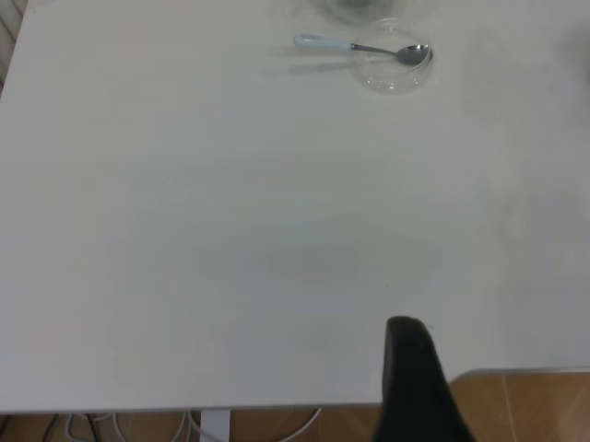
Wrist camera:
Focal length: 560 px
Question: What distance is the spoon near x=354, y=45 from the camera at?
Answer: ~59.1cm

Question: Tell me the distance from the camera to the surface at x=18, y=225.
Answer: ~50.4cm

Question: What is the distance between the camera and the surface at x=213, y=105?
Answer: ~56.0cm

